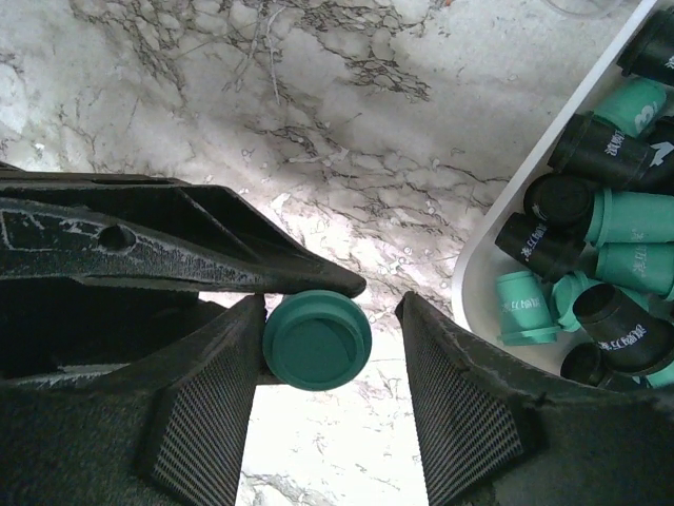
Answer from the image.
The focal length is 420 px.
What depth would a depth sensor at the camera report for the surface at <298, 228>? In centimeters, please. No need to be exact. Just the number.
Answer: 32
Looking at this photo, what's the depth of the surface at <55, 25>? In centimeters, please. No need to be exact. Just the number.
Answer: 39
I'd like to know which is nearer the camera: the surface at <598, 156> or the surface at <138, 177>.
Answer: surface at <138, 177>
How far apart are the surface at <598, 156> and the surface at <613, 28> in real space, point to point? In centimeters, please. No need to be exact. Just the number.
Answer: 11
